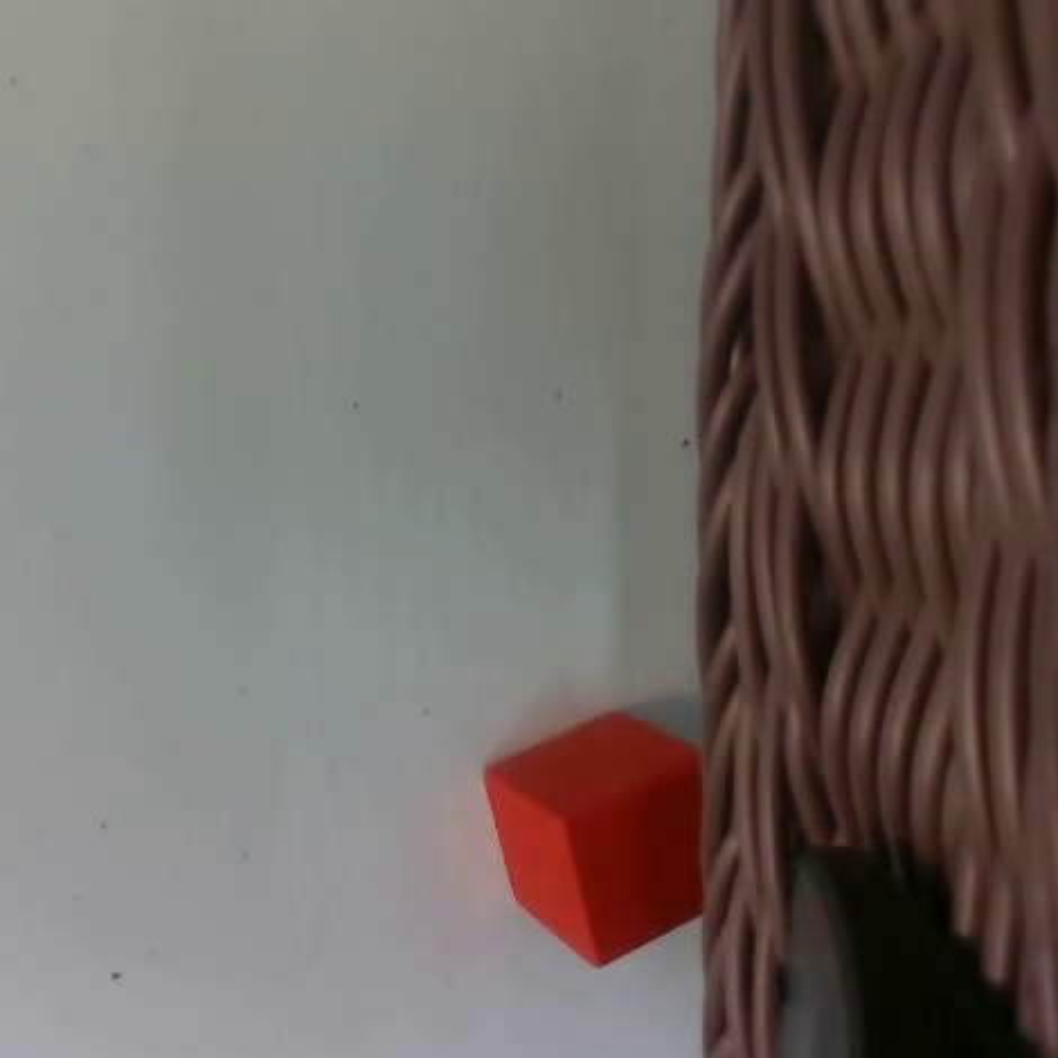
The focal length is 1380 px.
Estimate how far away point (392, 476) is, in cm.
23.4
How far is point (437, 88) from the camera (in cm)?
22.6
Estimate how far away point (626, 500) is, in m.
0.25
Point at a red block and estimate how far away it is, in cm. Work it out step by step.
Position in the image: (599, 804)
Endpoints: (566, 731), (654, 938)
Size in pixels = √((654 − 566)² + (938 − 731)²) = 225 px
Actual size ≈ 3.9 cm
Distance = focal length × actual size ÷ size in pixels = 1380 × 3.9 ÷ 225 = 23.9 cm
